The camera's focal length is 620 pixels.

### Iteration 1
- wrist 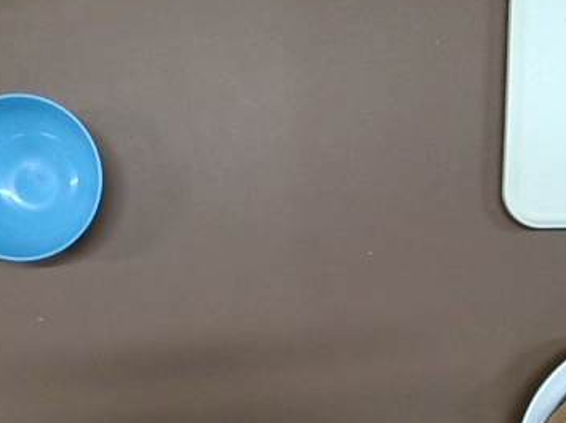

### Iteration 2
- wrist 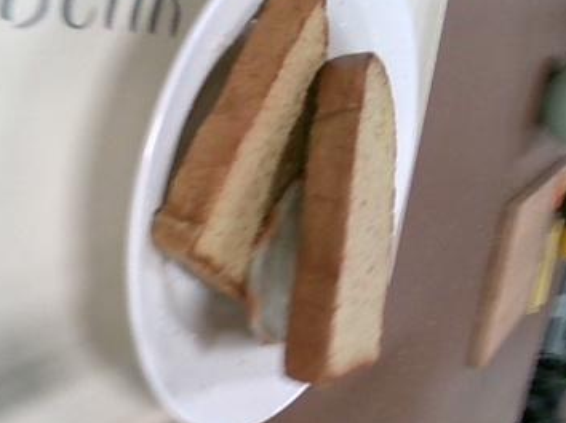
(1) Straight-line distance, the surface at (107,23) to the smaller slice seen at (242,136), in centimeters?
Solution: 6.0cm
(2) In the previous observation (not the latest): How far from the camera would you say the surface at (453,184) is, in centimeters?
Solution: 58.0cm
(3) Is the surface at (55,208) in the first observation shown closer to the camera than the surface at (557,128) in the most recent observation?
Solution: Yes
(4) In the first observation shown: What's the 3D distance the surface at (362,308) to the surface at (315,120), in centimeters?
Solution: 17.3cm
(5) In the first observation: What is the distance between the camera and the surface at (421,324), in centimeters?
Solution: 57.5cm
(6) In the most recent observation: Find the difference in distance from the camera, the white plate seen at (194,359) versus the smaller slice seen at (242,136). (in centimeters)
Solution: 5.0cm
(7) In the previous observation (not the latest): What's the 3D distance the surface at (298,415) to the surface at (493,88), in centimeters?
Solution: 34.0cm
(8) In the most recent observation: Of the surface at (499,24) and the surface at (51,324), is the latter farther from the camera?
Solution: No
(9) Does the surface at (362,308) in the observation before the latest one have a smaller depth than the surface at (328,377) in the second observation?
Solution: No
